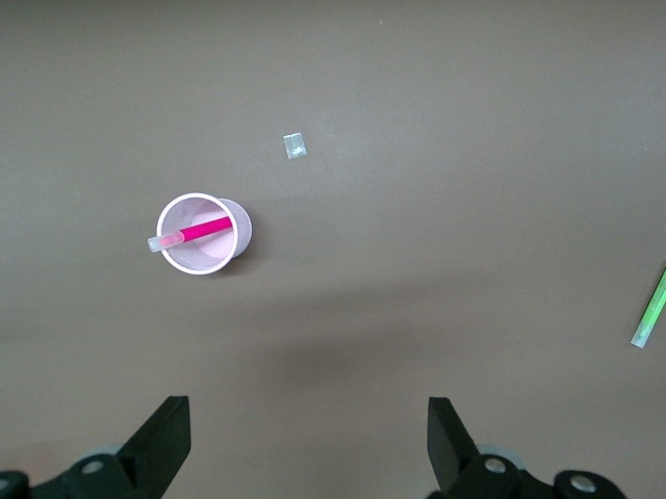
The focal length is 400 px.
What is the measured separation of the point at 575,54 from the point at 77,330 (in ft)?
2.48

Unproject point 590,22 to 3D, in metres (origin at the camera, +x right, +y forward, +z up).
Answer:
(0.321, 0.504, 0.293)

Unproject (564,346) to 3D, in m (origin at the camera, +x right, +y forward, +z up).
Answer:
(0.319, 0.559, -0.129)

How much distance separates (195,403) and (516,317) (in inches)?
18.34

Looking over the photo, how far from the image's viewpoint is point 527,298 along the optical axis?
55.0cm

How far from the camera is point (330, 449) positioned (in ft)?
1.89

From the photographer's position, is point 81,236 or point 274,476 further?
point 274,476

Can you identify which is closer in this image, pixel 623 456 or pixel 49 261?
pixel 49 261

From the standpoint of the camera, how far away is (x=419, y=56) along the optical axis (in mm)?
510

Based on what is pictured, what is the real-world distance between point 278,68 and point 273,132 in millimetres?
81

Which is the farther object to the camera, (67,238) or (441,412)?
(67,238)

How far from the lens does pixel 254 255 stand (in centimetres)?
54.2

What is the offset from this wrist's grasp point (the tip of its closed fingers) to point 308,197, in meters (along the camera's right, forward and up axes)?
(-0.026, 0.368, 0.137)

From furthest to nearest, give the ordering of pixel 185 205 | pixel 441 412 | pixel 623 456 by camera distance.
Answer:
pixel 623 456
pixel 185 205
pixel 441 412

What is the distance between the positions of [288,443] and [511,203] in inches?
17.94

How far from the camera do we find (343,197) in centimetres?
53.2

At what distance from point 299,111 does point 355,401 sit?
1.320ft

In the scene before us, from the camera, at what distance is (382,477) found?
58.3 centimetres

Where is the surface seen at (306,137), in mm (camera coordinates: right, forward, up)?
(-39, 522, 151)

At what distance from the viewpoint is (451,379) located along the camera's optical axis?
565 millimetres

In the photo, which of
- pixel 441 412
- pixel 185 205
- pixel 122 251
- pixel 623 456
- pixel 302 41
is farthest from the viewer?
pixel 623 456

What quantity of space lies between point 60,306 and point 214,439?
28.3cm

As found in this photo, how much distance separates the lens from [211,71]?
1.677 ft

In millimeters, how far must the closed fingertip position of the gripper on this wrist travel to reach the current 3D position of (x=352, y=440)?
461

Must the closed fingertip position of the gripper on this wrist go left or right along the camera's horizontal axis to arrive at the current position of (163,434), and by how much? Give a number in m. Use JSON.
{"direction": "left", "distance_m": 0.044}

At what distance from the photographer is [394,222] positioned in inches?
21.14

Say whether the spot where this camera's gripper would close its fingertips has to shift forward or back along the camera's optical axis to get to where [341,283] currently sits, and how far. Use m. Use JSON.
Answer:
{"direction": "forward", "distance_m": 0.383}
